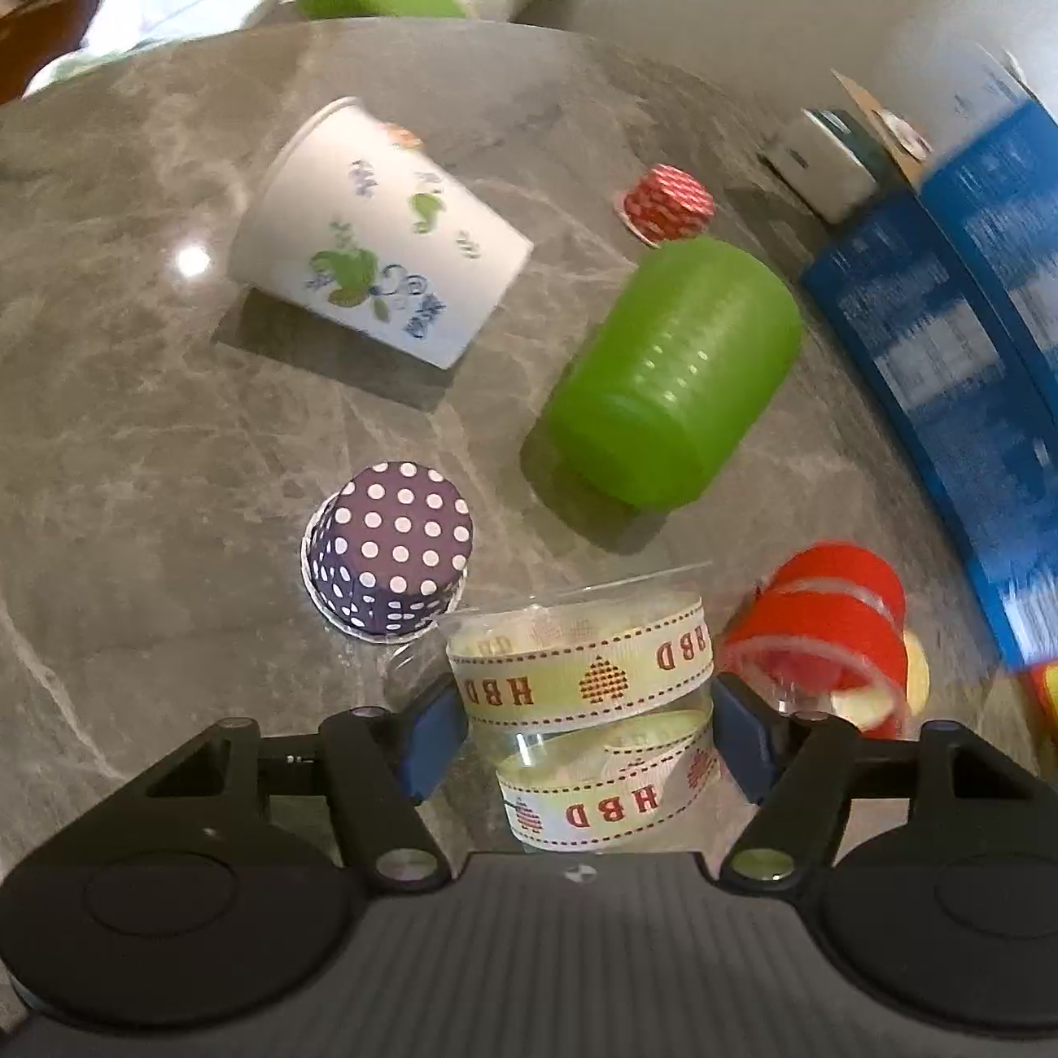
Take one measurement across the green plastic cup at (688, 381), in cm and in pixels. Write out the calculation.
Actual span ~ 6.0 cm
Edge pixels: (603, 324), (751, 424)
Apparent span = sqrt((751 - 603)**2 + (424 - 324)**2) = 179 px
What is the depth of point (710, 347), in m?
0.184
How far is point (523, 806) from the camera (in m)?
0.121
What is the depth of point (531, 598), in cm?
19.7
